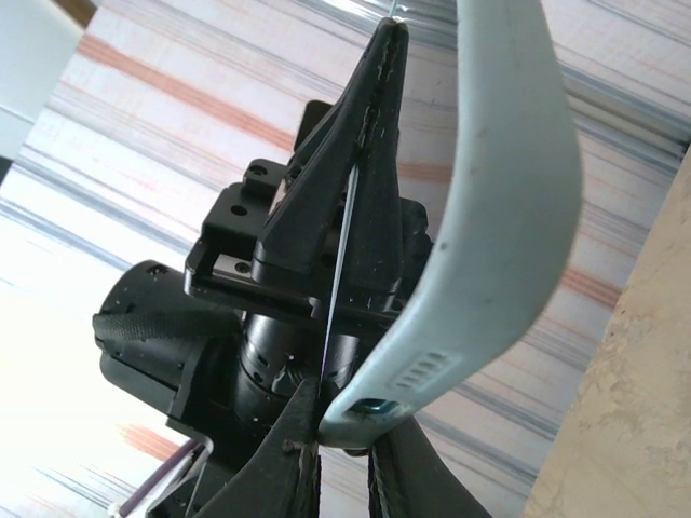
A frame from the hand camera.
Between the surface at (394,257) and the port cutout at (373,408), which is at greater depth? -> the surface at (394,257)
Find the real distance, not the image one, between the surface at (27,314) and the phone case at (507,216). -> 83.2 centimetres
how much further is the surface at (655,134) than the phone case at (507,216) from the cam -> 58.9 centimetres
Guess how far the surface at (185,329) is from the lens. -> 21.2 centimetres
